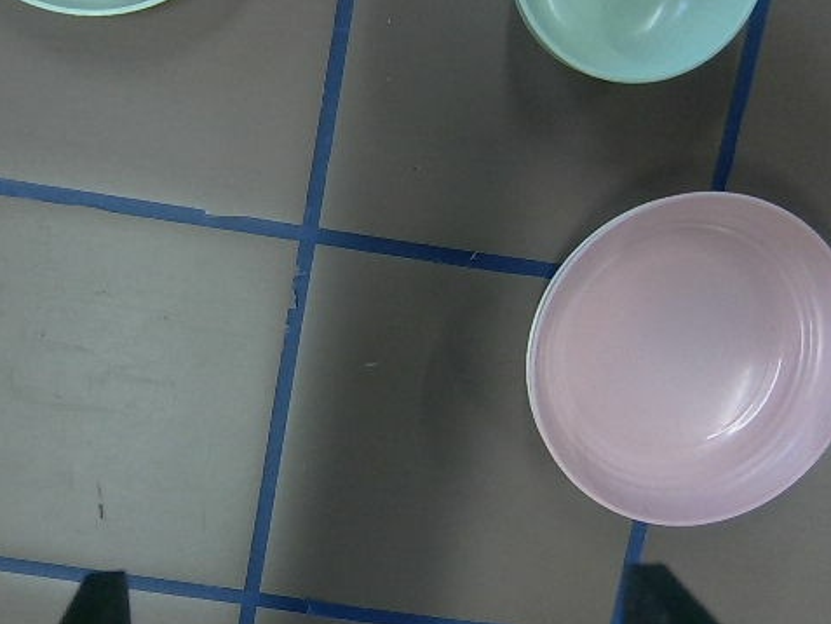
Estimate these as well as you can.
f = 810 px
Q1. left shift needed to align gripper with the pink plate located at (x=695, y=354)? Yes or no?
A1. No.

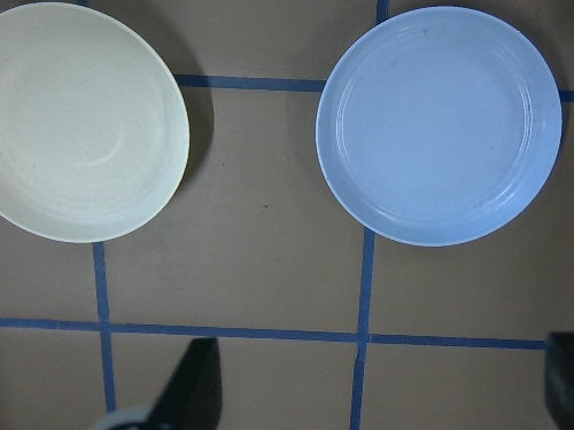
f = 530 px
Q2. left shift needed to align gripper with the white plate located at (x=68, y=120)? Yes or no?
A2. Yes.

